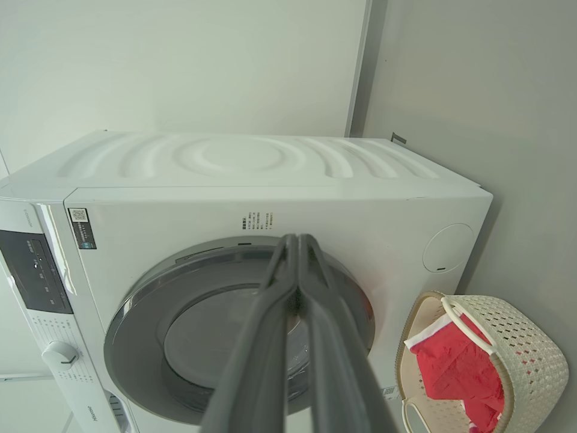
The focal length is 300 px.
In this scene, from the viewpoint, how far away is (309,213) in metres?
0.449

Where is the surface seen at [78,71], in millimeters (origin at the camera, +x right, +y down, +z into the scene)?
(-596, -410, 845)

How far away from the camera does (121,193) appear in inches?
16.36

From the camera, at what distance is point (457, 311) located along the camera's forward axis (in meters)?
0.455

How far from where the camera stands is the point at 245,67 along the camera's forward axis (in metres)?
0.898

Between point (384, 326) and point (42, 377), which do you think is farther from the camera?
point (42, 377)

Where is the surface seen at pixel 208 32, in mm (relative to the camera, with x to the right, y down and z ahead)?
(-223, -512, 847)

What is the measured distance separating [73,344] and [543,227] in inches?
31.68

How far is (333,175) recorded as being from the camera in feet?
1.788

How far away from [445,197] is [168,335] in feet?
1.705

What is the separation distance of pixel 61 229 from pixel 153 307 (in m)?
0.167

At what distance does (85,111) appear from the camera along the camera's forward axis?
0.892m

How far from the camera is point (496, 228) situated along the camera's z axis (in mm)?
554

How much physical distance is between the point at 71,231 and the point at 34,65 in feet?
2.413

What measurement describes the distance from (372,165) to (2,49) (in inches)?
40.63

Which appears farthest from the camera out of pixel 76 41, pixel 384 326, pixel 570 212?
pixel 76 41

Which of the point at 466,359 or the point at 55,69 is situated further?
the point at 55,69

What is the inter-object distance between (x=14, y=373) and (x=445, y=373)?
1733 millimetres

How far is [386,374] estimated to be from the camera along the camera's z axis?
0.627m

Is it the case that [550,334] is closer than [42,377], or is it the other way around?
[550,334]

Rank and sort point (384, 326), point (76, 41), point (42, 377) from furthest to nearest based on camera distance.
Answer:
point (42, 377) → point (76, 41) → point (384, 326)

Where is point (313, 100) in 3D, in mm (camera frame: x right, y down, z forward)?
(78, -369, 962)

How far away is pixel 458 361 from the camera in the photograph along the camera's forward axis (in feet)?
1.464
